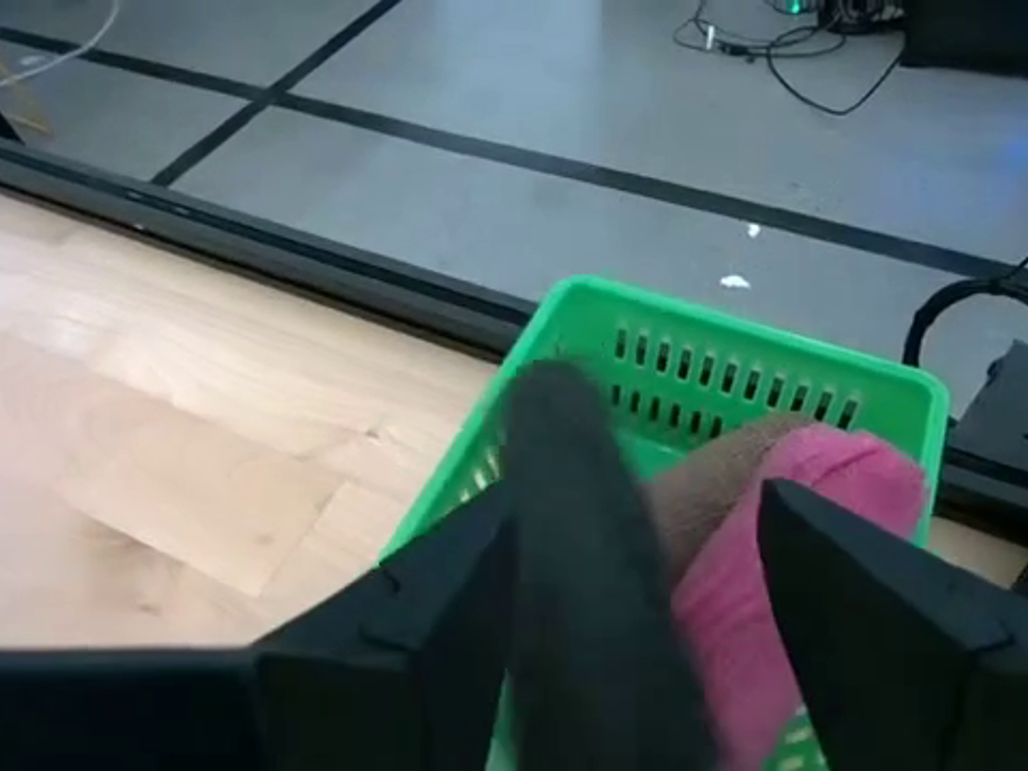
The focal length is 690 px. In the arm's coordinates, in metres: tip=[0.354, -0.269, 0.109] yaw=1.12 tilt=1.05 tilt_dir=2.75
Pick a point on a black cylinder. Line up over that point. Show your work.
Black cylinder: at (590, 515)
Going straight down, the gripper lands at: (640, 562)
Error right in the picture ≈ -0.010 m
Error up in the picture ≈ 0.011 m
Picture right, in the arm's axes = (cos(yaw), sin(yaw)) = (cos(1.12), sin(1.12)) = (0.436, 0.900)
Picture up, in the arm's axes = (-sin(yaw), cos(yaw)) = (-0.900, 0.436)
Move = error right × picture right + error up × picture up = -0.010 × (0.436, 0.900) + 0.011 × (-0.900, 0.436) = (-0.014, -0.004) m
New position = tip + move = (0.354, -0.269) + (-0.014, -0.004) = (0.340, -0.273) m
Length of the move = √((-0.014)² + (-0.004)²) = 0.015 m
Lined up to begin with (within 0.02 m)? 0.015 < 0.02, so yes
